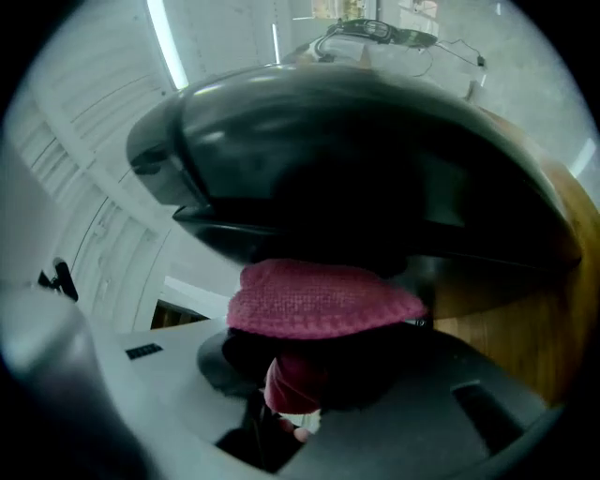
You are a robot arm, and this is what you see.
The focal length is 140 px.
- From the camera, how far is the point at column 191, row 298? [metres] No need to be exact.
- About 1.03 m
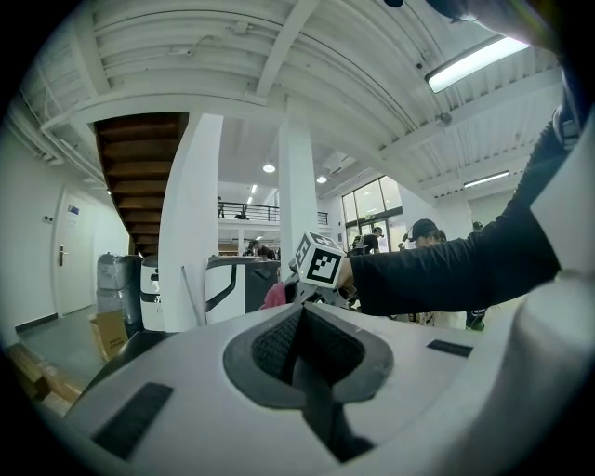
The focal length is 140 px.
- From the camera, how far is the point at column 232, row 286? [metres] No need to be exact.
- About 1.12 m
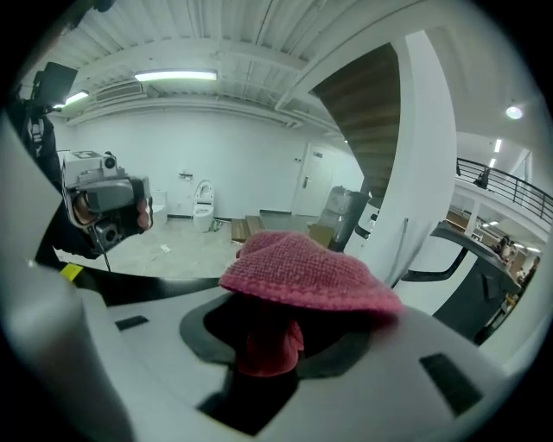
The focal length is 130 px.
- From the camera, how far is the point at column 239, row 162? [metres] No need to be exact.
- About 2.80 m
